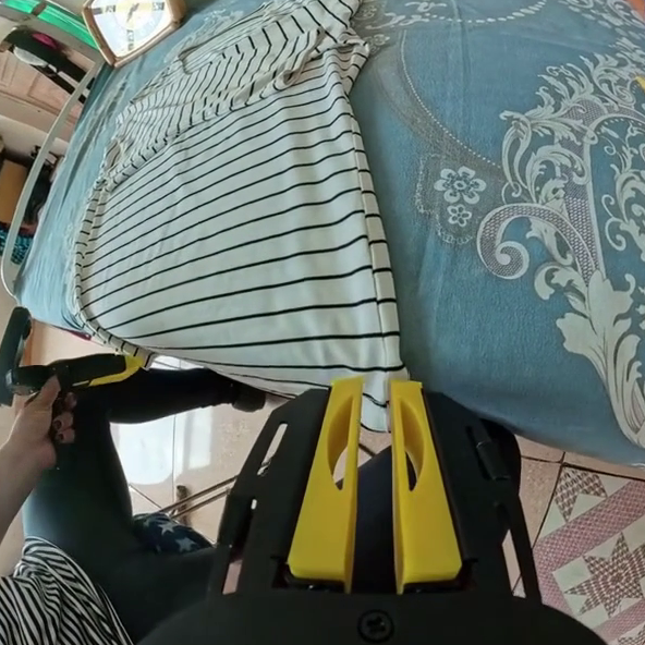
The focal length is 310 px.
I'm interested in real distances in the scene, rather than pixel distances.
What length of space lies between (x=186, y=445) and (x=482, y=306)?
1398mm

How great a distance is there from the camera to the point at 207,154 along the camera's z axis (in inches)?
17.42

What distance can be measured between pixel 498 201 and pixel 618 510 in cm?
104.4

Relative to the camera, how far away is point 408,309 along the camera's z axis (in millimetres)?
253

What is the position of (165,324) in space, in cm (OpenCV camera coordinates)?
(-21.0, -0.5, 38.9)

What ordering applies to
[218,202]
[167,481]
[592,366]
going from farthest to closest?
[167,481] > [218,202] > [592,366]

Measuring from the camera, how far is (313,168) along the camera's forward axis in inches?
13.01

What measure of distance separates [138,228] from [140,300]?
14.5cm

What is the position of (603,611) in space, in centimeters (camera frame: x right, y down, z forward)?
(95.0, 95.8, 40.8)

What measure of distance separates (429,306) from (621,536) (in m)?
1.102

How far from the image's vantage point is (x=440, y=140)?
0.282m

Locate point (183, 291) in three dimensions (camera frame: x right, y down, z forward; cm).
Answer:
(-17.7, -4.5, 38.0)

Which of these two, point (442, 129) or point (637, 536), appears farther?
point (637, 536)

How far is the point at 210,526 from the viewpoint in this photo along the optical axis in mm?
1147

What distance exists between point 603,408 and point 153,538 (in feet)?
1.960

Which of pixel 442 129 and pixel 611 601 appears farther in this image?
pixel 611 601

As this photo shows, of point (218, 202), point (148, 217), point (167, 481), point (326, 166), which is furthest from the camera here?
point (167, 481)

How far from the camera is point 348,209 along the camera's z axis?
0.948ft

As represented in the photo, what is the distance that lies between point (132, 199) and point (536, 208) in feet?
2.058

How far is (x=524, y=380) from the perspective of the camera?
20.4cm

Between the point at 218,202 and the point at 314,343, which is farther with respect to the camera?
the point at 218,202

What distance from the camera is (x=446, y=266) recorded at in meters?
0.249

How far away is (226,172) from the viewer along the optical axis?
40.4 cm
